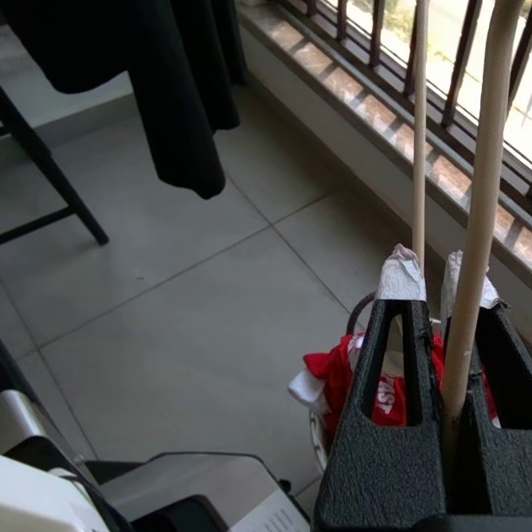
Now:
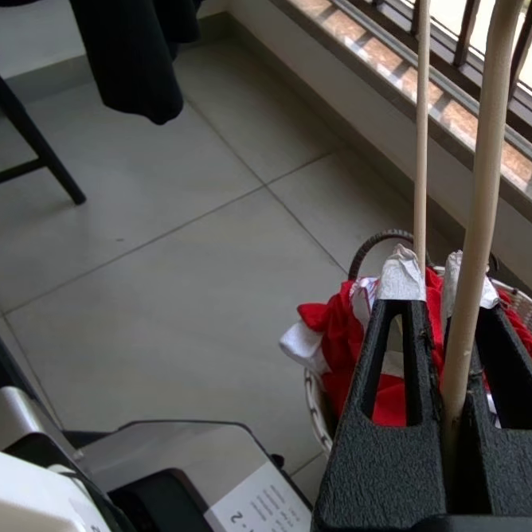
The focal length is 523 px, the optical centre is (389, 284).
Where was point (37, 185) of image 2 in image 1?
[66, 228]
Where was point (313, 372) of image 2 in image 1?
[317, 413]
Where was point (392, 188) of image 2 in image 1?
[388, 228]
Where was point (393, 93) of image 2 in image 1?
[388, 148]
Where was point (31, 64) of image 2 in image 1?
[57, 113]
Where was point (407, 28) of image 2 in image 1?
[400, 88]
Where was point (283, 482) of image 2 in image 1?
[291, 506]
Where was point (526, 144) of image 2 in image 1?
[506, 199]
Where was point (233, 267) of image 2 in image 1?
[243, 303]
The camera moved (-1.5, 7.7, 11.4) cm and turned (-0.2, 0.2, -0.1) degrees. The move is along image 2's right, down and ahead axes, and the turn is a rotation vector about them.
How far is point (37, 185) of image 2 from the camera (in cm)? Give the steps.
Same point in image 1: (66, 228)
Lens distortion: small
Without the rotation = (66, 228) rotated by (0.2, -0.2, 0.1) degrees = (63, 225)
Disparity in y = 225 - 185 = 40 px
Pixels from centre = 225 - 284 = -59 px
Depth = (focal length * move down - pixels from centre * move ahead) / disparity = (523 * 7.7 - (-59) * 11.4) / 40 = (4027.1 - (-672.6)) / 40 = 4699.7 / 40 = 117.5 cm
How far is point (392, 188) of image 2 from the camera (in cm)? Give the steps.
Same point in image 1: (388, 228)
Lens distortion: small
Without the rotation = (388, 228) rotated by (0.2, -0.2, 0.1) degrees = (386, 226)
Disparity in y = 226 - 188 = 38 px
Pixels from centre = 226 - 284 = -58 px
Depth = (focal length * move down - pixels from centre * move ahead) / disparity = (523 * 7.7 - (-58) * 11.4) / 38 = (4027.1 - (-661.2)) / 38 = 4688.3 / 38 = 123.4 cm
